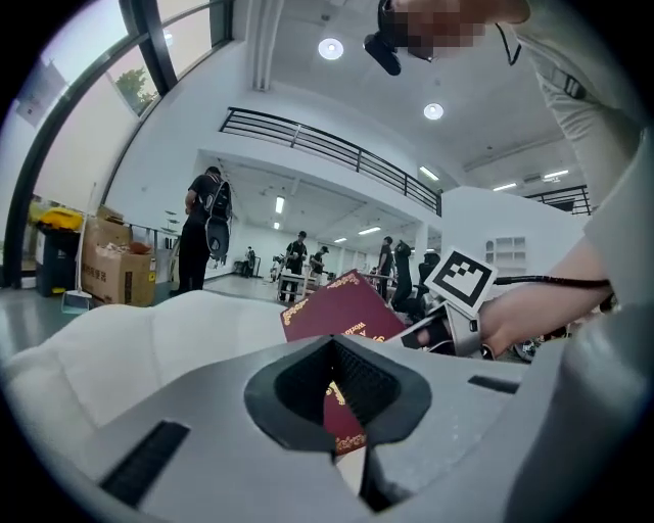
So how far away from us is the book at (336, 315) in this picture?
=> around 24.7 centimetres
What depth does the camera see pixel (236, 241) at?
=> around 651.9 centimetres
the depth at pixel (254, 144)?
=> around 238.7 centimetres
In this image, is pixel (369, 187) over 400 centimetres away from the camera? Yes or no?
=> no
